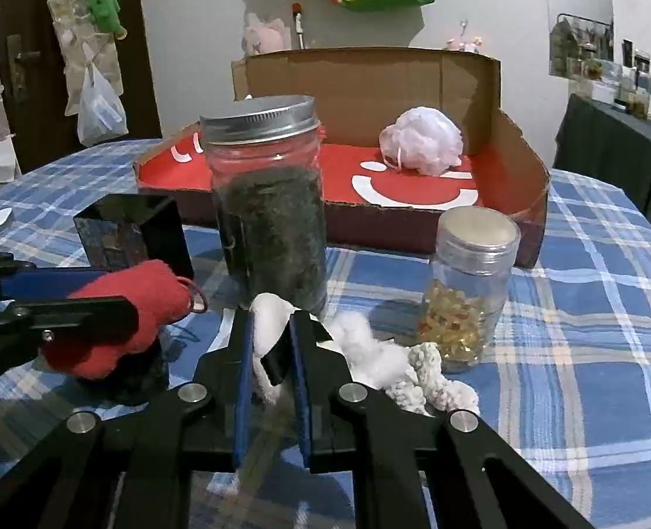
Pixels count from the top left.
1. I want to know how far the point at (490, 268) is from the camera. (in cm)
15cm
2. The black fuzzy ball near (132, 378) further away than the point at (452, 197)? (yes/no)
No
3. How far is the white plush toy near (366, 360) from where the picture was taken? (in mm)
154mm
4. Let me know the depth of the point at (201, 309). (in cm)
22cm
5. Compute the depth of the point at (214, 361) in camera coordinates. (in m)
0.09m
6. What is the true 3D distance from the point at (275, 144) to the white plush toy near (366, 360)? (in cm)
10cm
